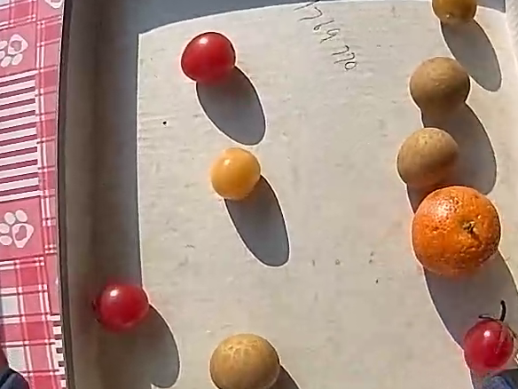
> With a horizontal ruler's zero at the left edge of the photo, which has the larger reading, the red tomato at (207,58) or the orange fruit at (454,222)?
the orange fruit
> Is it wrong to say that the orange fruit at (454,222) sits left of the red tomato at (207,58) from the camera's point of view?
yes
